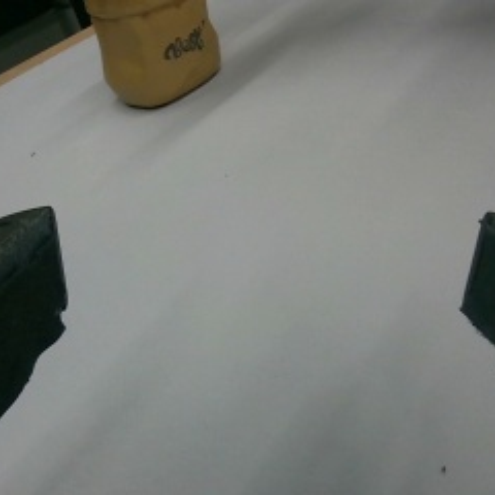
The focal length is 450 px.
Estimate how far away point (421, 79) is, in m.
0.27
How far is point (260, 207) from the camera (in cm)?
21.4
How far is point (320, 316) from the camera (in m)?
0.16
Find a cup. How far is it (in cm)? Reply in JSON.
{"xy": [153, 50], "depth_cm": 28.1}
